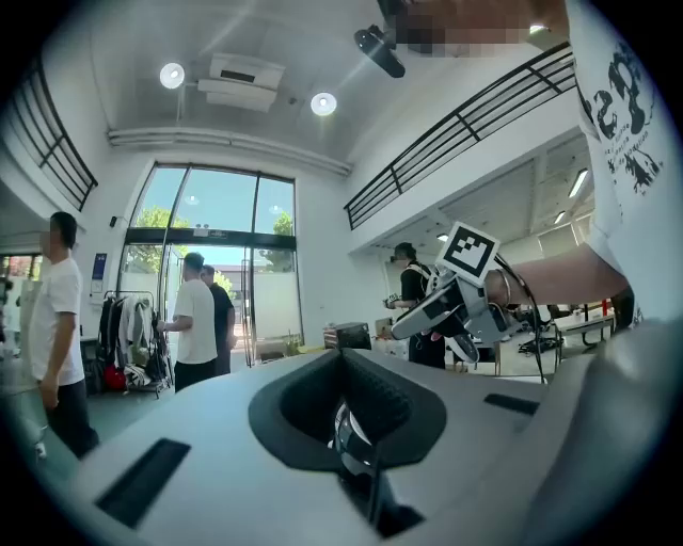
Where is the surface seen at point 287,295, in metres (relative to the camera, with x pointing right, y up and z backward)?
(-1.206, -0.557, -3.520)

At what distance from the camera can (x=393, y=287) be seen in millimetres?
5097

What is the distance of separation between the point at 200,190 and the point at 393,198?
15.285 ft

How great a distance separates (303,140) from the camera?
3.875 metres

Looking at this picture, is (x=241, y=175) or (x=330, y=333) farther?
(x=241, y=175)

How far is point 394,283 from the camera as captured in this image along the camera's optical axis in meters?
5.182

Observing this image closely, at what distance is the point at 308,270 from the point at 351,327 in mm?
1773

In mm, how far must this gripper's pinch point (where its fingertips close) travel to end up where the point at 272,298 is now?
3601

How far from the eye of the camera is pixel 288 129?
3.519 metres

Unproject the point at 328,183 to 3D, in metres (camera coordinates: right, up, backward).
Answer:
(-0.408, 2.795, -4.761)

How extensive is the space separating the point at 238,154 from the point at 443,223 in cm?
535.5

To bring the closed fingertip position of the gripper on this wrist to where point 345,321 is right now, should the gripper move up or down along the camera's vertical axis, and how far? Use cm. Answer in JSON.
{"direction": "down", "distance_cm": 120.5}

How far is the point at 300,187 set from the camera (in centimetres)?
426.7

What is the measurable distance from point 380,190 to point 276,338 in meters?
4.191

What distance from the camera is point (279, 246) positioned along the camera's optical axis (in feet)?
11.958

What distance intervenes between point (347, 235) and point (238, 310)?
3412 millimetres

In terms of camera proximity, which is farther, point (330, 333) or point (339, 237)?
point (339, 237)

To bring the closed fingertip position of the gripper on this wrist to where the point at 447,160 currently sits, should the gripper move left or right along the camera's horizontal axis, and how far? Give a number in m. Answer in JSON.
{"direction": "right", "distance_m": 1.927}

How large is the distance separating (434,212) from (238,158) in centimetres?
486.6

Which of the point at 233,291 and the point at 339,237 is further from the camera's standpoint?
the point at 339,237

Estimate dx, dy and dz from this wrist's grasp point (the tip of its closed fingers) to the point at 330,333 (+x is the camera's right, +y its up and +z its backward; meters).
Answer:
(-0.189, -0.996, -2.509)

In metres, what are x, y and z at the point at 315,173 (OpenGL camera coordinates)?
(-0.805, 3.095, -4.584)

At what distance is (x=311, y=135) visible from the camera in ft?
12.509

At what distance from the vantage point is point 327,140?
401.4 centimetres

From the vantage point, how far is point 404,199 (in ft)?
9.573
